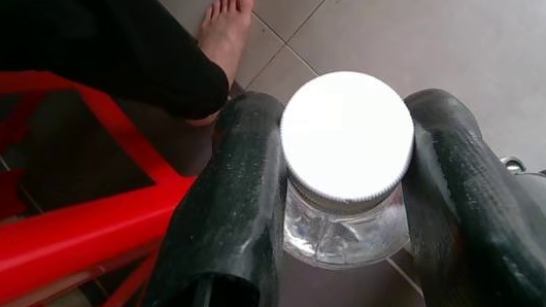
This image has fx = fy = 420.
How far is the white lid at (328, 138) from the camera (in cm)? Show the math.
True size ≈ 2.6 cm
Edge pixels: (281, 138), (413, 138)
Size in the image = 413 − 281 = 132 px
Depth = focal length × true size / size in the image = 420 × 2.6 / 132 = 8.3 cm
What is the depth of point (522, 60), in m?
0.59
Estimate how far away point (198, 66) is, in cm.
48.5
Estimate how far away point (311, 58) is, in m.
0.67
